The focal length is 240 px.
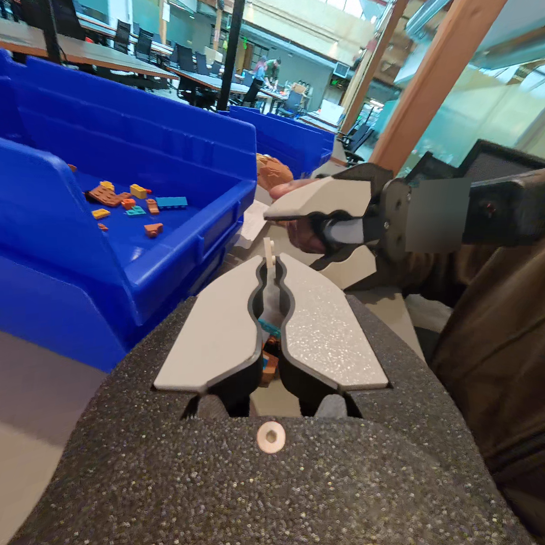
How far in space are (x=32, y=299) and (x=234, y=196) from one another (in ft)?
0.514

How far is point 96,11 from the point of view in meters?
4.707

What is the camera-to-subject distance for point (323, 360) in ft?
0.228

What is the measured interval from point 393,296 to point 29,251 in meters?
0.408

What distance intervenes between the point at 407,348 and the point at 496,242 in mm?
144

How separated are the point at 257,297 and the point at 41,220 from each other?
0.084 meters

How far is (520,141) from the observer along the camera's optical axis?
214.5 centimetres

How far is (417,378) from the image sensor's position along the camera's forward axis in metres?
0.064

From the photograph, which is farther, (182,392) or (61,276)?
(61,276)

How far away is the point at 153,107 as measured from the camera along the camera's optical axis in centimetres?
24.6

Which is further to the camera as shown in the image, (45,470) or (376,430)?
(45,470)

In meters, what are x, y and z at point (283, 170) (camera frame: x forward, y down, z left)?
(0.383, -0.163, -0.018)

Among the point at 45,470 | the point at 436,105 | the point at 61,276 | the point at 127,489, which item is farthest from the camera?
the point at 436,105

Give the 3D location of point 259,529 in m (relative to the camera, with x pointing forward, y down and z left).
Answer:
(0.038, 0.042, 0.002)

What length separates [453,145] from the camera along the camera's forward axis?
10.694ft

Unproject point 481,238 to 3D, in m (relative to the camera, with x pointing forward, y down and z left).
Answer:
(0.167, -0.024, -0.147)

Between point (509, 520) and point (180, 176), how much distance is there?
1.041 ft

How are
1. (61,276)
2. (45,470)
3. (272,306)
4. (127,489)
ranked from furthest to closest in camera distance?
(272,306), (45,470), (61,276), (127,489)

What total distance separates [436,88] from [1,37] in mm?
2237

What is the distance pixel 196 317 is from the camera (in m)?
0.085

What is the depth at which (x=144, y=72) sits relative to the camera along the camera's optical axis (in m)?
2.038

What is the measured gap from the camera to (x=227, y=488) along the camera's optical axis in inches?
1.67

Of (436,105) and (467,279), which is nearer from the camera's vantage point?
(467,279)
